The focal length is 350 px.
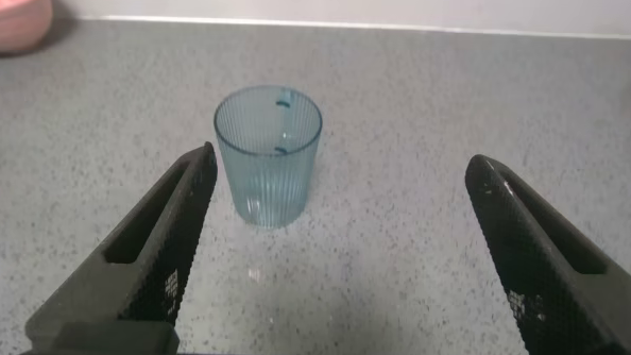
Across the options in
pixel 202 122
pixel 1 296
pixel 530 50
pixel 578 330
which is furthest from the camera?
pixel 530 50

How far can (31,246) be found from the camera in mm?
294

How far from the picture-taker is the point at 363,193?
0.37 metres

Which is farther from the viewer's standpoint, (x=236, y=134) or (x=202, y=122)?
(x=202, y=122)

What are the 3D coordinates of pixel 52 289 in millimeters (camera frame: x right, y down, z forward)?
(-212, 90, 272)

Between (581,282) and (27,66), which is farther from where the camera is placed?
(27,66)

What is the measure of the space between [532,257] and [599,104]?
23.25 inches

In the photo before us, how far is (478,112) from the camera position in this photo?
480 millimetres

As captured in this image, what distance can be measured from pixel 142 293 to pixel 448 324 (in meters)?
0.28

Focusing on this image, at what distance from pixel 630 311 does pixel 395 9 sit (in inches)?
24.91

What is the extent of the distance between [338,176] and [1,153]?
35.9cm

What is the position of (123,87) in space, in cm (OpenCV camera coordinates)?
(-25.1, -11.8, 44.6)

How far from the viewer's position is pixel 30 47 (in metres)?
0.47

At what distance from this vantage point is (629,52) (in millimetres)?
647

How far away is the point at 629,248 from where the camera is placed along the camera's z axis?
0.35 meters

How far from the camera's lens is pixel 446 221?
35.2 cm

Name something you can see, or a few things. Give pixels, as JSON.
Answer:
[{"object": "cup", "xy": [268, 155]}]

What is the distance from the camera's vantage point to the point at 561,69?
1.915 feet
